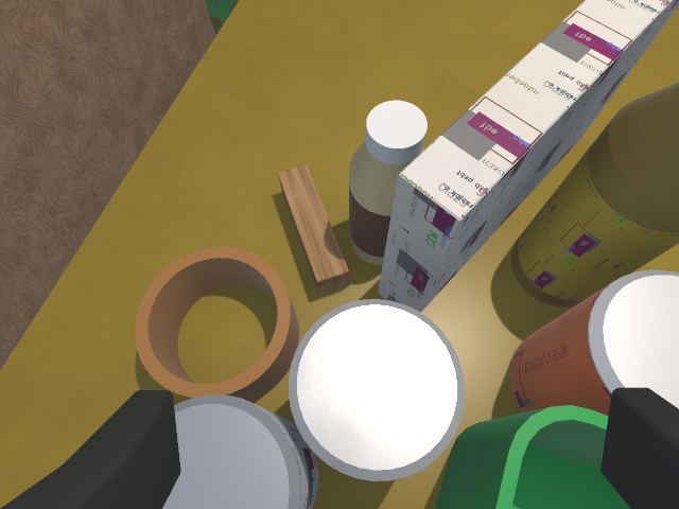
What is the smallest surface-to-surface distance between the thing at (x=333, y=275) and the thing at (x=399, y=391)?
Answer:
4.4 cm
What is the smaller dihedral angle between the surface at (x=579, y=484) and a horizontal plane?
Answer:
0 degrees
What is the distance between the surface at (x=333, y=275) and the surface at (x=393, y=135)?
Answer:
10.8 cm
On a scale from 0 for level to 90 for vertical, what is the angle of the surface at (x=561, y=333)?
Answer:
90 degrees
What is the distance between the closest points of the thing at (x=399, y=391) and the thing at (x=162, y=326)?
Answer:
1.9 cm
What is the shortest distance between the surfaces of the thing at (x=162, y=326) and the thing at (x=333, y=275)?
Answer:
2.0 cm
